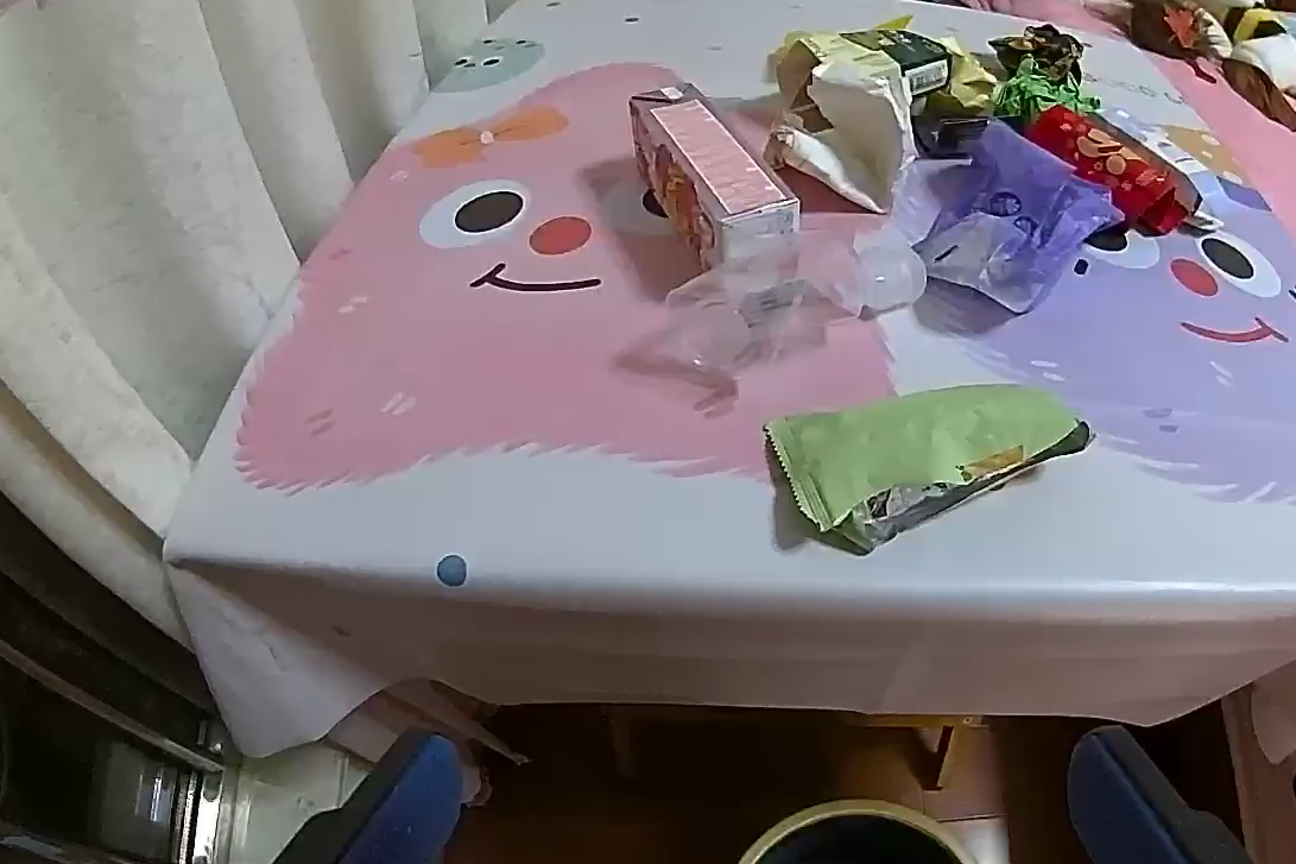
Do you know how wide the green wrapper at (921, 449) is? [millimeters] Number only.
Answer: 47
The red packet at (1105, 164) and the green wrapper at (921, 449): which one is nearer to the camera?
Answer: green wrapper
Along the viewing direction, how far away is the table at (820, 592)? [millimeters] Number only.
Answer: 261
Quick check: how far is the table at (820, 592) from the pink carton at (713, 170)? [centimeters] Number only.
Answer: 19.7
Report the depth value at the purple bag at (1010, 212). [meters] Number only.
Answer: 0.329
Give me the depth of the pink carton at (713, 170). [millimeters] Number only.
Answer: 307
